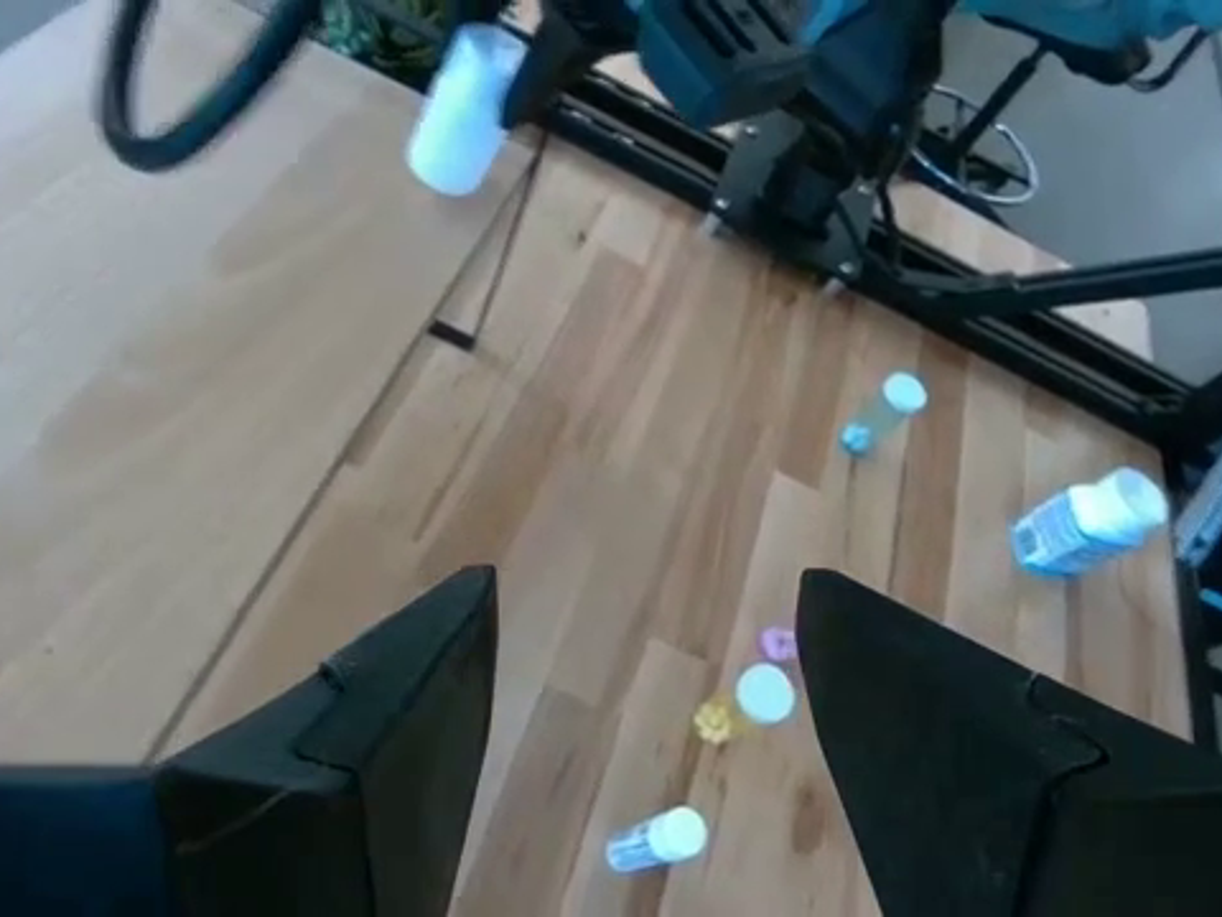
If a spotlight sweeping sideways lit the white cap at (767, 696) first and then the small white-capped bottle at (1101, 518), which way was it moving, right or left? Right.
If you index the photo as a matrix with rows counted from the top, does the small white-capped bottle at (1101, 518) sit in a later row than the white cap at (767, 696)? No.
